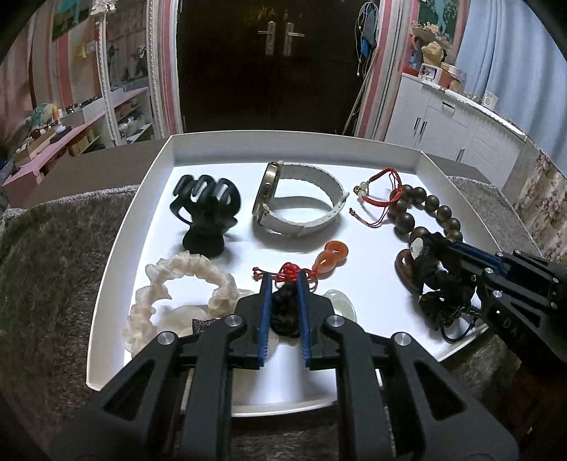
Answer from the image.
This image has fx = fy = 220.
Q1. At which pixel can you see a white tray, and how far away, in inches?
A1. (117, 248), 4.2 inches

